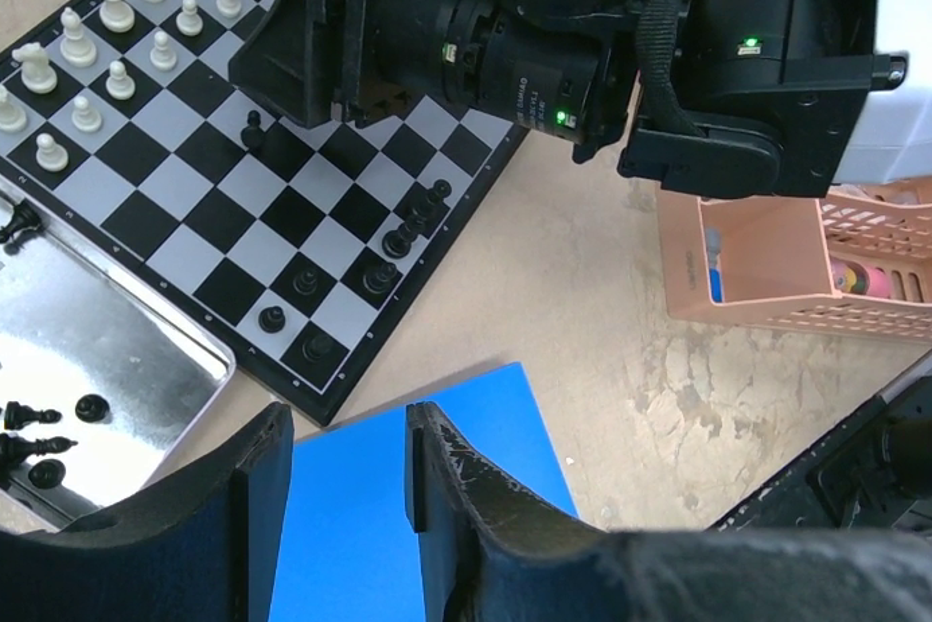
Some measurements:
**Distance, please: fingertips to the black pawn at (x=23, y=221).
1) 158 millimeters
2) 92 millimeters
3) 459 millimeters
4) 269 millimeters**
4)

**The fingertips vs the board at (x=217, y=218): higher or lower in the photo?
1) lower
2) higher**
1)

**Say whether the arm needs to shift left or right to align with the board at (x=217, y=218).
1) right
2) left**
2)

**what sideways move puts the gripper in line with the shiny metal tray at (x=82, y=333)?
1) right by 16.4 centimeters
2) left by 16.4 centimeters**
2)

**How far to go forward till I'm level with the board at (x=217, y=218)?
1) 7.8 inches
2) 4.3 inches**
1)

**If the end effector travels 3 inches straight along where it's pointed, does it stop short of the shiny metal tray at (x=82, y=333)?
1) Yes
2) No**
1)

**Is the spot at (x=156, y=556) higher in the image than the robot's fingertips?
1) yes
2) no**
2)

